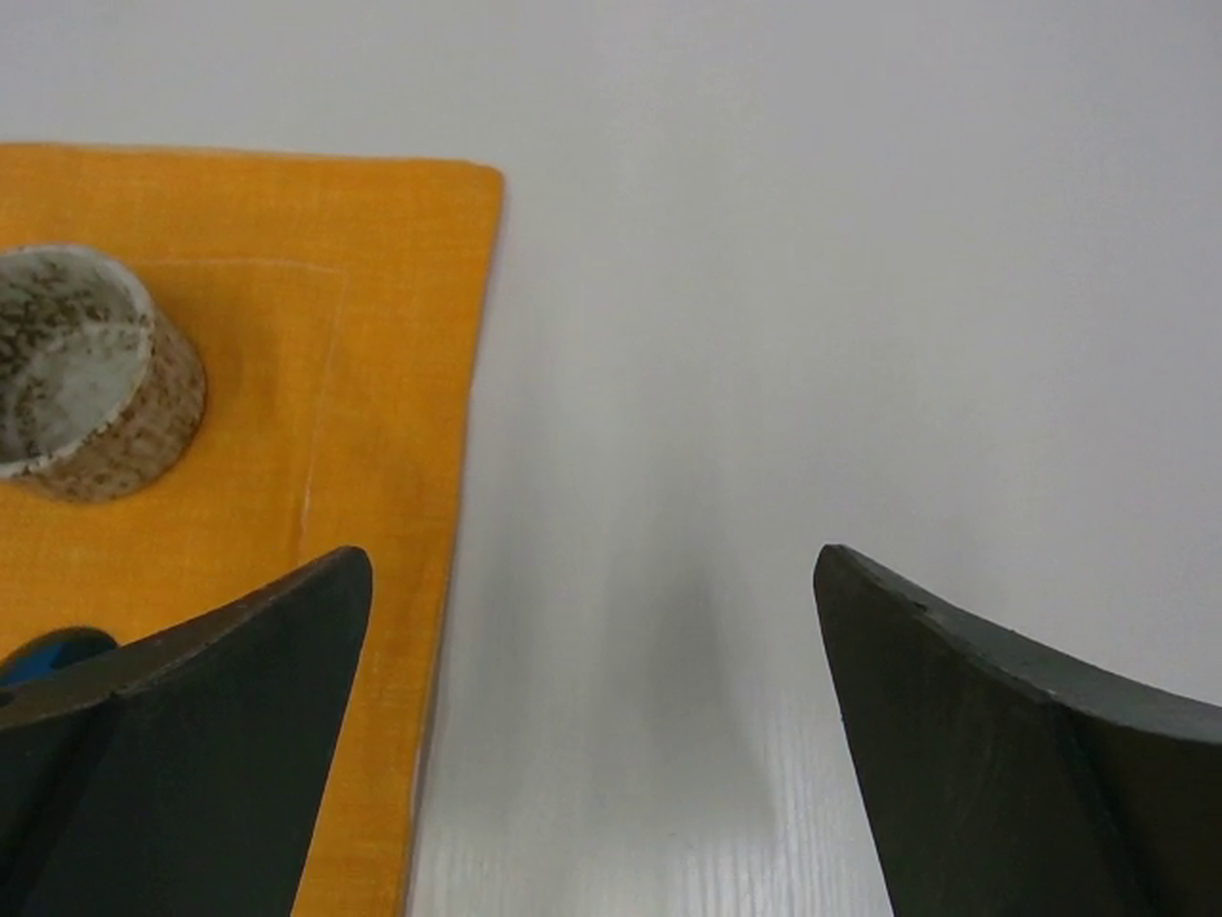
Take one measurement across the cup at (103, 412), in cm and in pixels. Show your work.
Real span ≈ 7.2 cm
Edge pixels: (103, 255), (103, 501)
Span in the image = 501 - 255 = 246 px
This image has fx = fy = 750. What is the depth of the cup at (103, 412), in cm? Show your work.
Distance = focal length · real span / span in the image = 750 · 7.2 / 246 = 22.0 cm
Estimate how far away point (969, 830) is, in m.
0.090
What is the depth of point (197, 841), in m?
0.087
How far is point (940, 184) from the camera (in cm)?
27.3
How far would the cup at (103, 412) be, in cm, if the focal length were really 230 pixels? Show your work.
Distance = focal length · real span / span in the image = 230 · 7.2 / 246 = 6.7 cm
